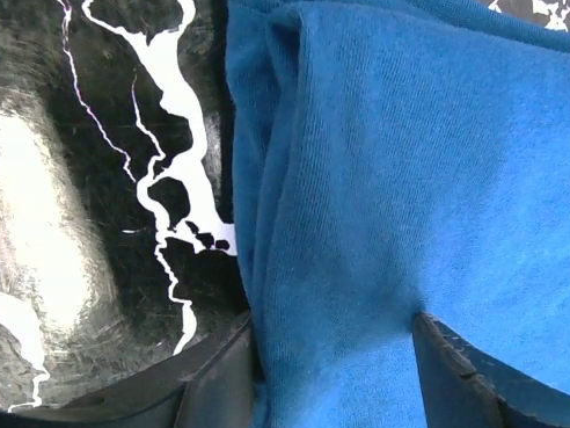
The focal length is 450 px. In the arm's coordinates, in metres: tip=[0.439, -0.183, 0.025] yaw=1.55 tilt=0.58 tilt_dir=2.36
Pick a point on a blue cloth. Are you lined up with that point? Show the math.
Blue cloth: pixel (450, 159)
Going straight down, the gripper lands at: (336, 321)
Offset right in the image ≈ 0.028 m
Offset up in the image ≈ 0.054 m
Image right, in the arm's axes = (cos(yaw), sin(yaw)) = (cos(1.55), sin(1.55)) = (0.021, 1.000)
Image up, in the arm's axes = (-sin(yaw), cos(yaw)) = (-1.000, 0.021)
Move = offset right × image right + offset up × image up = 0.028 × (0.021, 1.000) + 0.054 × (-1.000, 0.021) = (-0.053, 0.029) m
Goal = tip + move = (0.439, -0.183) + (-0.053, 0.029) = (0.386, -0.154) m
Length of the move = √((-0.053)² + 0.029²) = 0.060 m
Lined up (within 0.02 m)? 0.060 ≥ 0.02, so no
